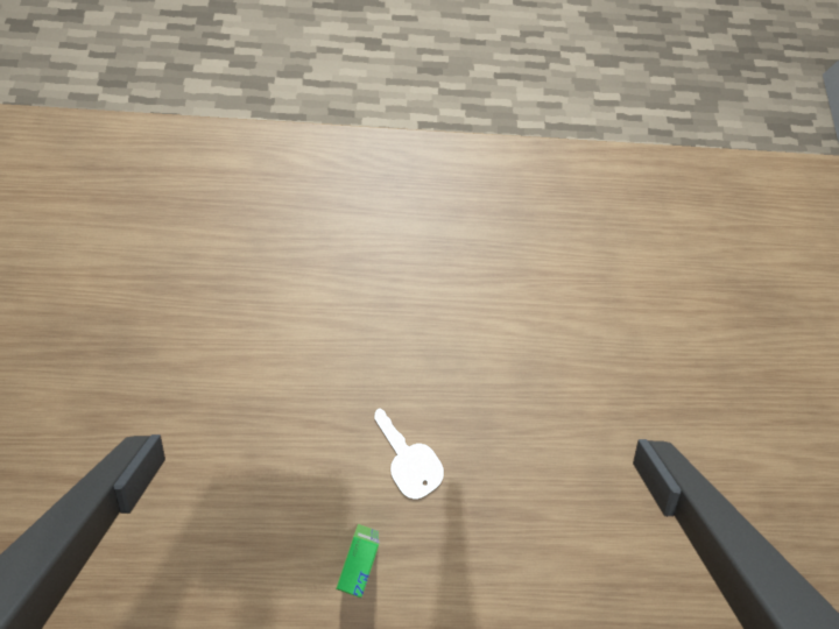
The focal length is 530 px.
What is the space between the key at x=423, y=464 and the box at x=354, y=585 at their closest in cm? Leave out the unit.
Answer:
2.5
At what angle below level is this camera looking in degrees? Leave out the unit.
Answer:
73
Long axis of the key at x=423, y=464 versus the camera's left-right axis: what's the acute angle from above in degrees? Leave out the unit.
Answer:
56
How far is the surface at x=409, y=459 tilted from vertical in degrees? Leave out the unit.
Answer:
90
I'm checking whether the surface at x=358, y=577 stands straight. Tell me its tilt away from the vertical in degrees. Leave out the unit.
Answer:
90
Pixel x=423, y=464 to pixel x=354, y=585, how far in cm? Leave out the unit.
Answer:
8.6
